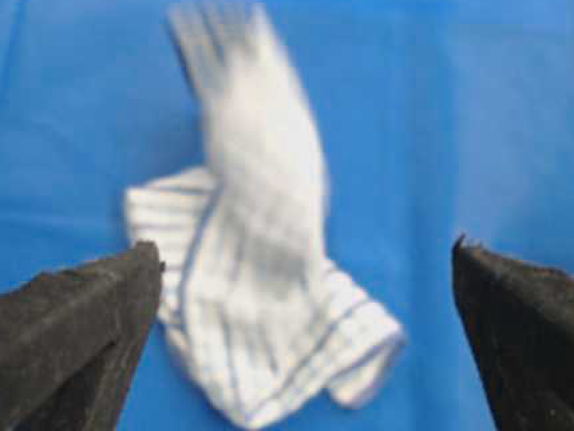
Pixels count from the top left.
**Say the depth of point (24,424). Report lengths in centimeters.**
About 13.3 cm

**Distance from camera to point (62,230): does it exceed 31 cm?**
Yes

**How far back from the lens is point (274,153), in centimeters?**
About 52.6 cm

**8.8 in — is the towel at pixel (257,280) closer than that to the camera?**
No

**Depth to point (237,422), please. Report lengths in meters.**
About 0.485 m

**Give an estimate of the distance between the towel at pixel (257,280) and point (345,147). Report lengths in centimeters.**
About 12.5 cm

